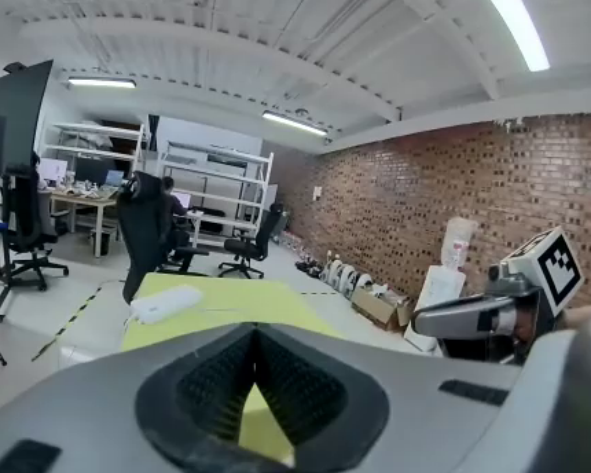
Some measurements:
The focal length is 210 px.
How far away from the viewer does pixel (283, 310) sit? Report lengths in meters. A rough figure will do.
0.72 m
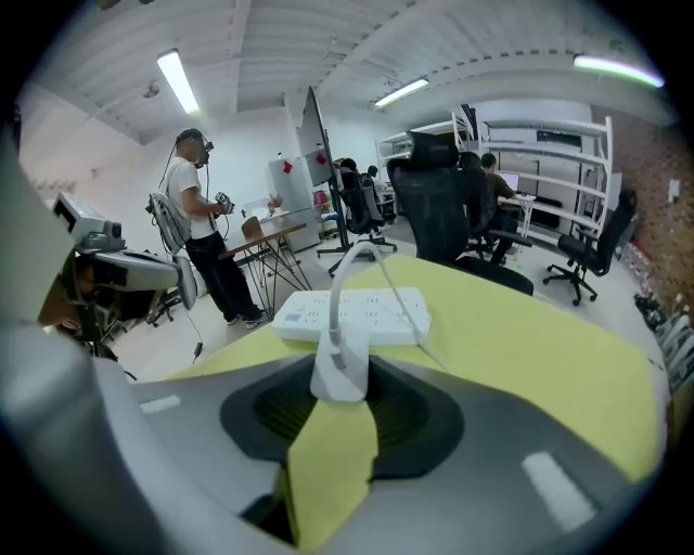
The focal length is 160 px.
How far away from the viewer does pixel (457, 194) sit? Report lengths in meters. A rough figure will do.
0.71 m
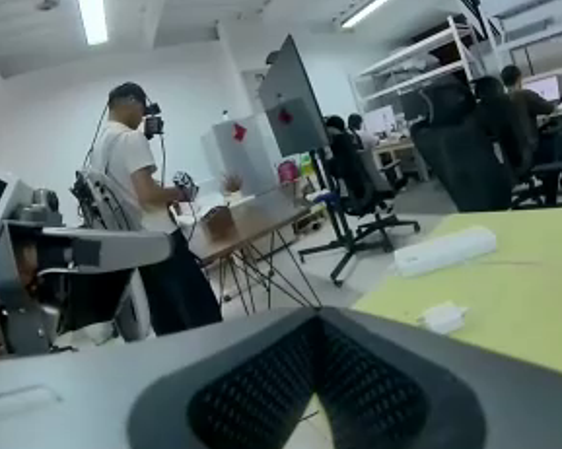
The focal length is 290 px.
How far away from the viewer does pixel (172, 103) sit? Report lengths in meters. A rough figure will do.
3.05 m
